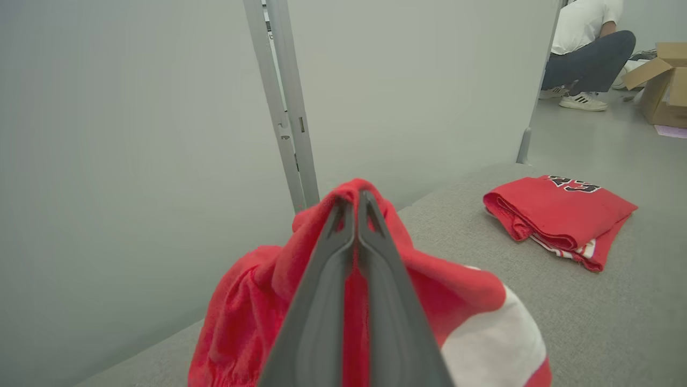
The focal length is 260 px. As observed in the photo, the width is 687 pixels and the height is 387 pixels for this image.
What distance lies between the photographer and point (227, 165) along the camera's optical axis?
531 millimetres

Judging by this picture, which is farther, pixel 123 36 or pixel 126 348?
pixel 126 348

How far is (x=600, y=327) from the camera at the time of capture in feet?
0.88

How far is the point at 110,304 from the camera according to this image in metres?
0.51

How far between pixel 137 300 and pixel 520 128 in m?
1.47

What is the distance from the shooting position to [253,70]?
1.603 feet

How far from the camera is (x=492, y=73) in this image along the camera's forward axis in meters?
0.89

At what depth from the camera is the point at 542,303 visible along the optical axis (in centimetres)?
29.7

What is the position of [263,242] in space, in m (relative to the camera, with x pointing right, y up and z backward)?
(-0.200, -0.144, -0.654)

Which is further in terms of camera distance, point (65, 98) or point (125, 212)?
point (125, 212)

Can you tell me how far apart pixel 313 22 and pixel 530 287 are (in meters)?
0.57

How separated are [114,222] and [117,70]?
0.26 m

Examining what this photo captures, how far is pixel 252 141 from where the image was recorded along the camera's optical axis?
1.768 feet

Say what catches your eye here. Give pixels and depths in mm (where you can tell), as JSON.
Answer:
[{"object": "open cardboard box", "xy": [662, 80]}, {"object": "metal post", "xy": [284, 107], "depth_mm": 553}, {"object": "person", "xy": [585, 48]}]

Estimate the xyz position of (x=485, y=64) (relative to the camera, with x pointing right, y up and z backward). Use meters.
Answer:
(0.468, 0.395, -0.848)

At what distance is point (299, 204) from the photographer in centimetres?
67.2

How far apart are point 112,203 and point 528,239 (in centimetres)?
69.0

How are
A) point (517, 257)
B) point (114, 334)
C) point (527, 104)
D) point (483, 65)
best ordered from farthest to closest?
1. point (527, 104)
2. point (483, 65)
3. point (114, 334)
4. point (517, 257)
